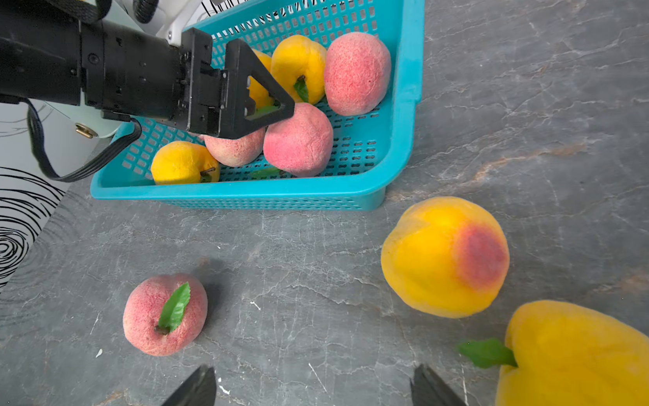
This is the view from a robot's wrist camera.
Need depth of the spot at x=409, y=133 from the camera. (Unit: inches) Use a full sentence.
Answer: The spot at x=409, y=133 has a depth from the camera of 6.3 inches.
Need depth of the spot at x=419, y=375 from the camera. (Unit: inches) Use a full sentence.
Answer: The spot at x=419, y=375 has a depth from the camera of 3.5 inches.
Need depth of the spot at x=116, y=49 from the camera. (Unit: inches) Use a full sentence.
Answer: The spot at x=116, y=49 has a depth from the camera of 6.7 inches.
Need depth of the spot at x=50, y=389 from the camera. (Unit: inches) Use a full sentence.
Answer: The spot at x=50, y=389 has a depth from the camera of 12.8 inches.
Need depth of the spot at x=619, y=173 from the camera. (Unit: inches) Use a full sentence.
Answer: The spot at x=619, y=173 has a depth from the camera of 8.1 inches.
